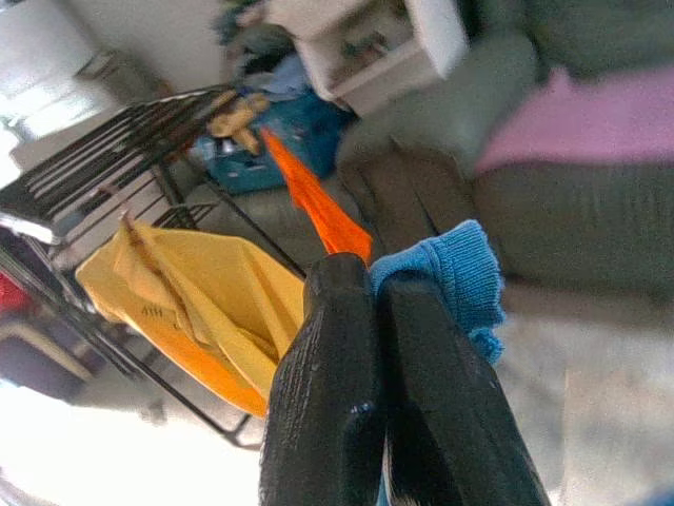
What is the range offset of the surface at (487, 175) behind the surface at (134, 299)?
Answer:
Around 5.9 inches deeper.
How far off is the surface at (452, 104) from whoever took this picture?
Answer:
Looks like 39.4 inches.
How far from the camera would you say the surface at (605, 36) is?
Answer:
41.0 inches.
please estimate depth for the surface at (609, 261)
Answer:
Around 36.1 inches.
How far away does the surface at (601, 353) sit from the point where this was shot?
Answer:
Somewhere near 36.8 inches.
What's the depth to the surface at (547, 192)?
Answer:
The camera is 34.3 inches from the surface at (547, 192).
